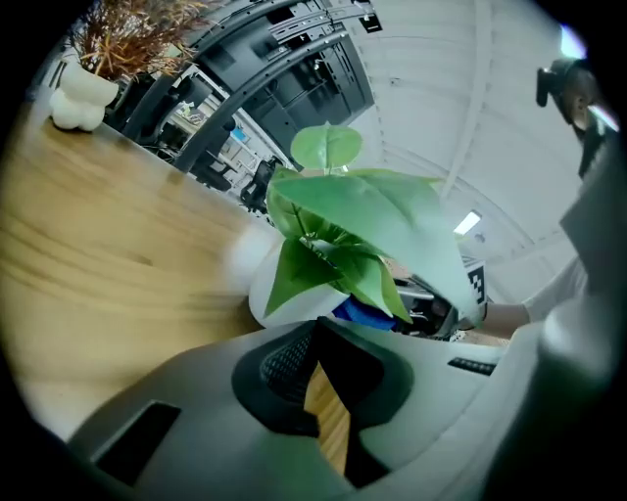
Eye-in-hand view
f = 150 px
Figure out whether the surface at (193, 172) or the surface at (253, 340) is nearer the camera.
the surface at (253, 340)

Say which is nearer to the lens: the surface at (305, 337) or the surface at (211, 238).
the surface at (305, 337)

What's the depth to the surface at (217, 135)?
1.292 m

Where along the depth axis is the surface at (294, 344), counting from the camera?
0.073 m

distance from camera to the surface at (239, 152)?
2.540 m

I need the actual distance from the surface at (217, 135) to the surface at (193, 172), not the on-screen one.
0.531 m

